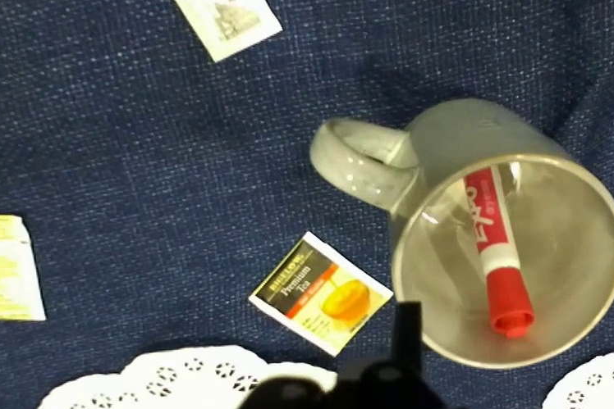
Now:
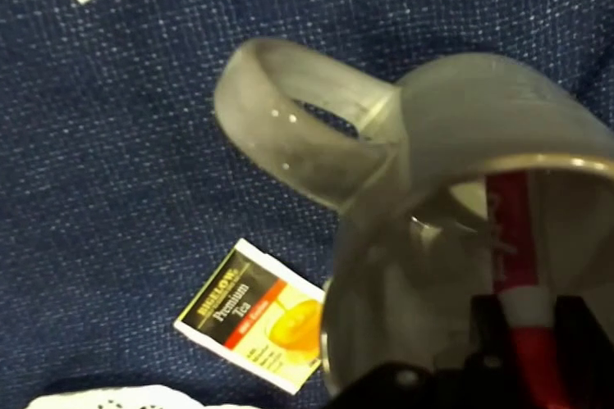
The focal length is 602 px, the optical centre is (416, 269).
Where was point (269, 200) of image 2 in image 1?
[330, 203]
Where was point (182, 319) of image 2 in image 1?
[256, 293]
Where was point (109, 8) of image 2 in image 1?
[234, 66]
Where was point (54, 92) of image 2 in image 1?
[186, 122]
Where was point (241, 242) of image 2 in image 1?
[307, 234]
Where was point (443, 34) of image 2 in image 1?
[462, 85]
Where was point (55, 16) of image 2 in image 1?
[195, 70]
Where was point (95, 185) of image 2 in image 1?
[205, 190]
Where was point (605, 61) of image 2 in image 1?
[572, 107]
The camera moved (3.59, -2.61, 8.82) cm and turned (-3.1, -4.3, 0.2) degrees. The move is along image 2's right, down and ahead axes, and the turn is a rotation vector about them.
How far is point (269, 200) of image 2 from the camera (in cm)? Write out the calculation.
In image 1: (330, 203)
Lens distortion: small
Corrected for the turn = (330, 203) rotated by (3.1, 4.3, -0.2) degrees = (375, 171)
Parallax in x = 375 - 269 = 106 px
Pixels from centre = 375 - 416 = -41 px
Depth = (focal length · move right - pixels from centre · move ahead) / parallax = (602 · 3.59 - (-41) · 8.82) / 106 = (2161.18 - (-361.62)) / 106 = 2522.8 / 106 = 23.8 cm
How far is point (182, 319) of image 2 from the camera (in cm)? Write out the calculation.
In image 1: (256, 293)
Lens distortion: small
Corrected for the turn = (256, 293) rotated by (3.1, 4.3, -0.2) degrees = (304, 261)
Parallax in x = 304 - 182 = 122 px
Pixels from centre = 304 - 416 = -112 px
Depth = (focal length · move right - pixels from centre · move ahead) / parallax = (602 · 3.59 - (-112) · 8.82) / 122 = (2161.18 - (-987.84)) / 122 = 3149.02 / 122 = 25.8 cm
